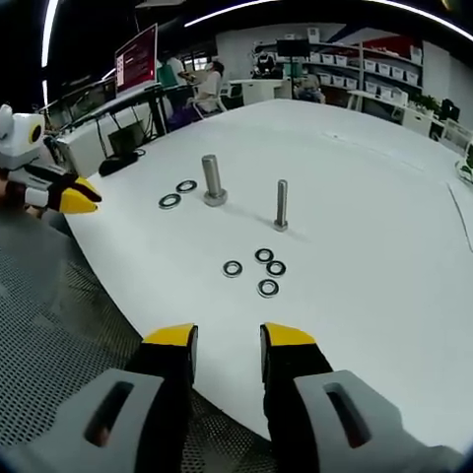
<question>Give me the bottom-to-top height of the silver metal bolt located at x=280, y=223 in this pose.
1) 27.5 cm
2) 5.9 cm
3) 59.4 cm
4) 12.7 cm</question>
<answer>2</answer>
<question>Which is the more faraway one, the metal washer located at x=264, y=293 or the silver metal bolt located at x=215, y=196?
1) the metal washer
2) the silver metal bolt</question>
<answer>2</answer>
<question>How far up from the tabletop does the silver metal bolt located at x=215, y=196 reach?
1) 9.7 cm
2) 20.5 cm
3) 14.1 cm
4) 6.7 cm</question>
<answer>4</answer>
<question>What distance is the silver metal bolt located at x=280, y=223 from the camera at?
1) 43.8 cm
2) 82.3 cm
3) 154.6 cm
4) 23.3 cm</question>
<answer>4</answer>
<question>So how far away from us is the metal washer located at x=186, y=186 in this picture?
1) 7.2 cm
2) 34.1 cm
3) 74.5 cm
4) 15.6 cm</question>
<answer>2</answer>
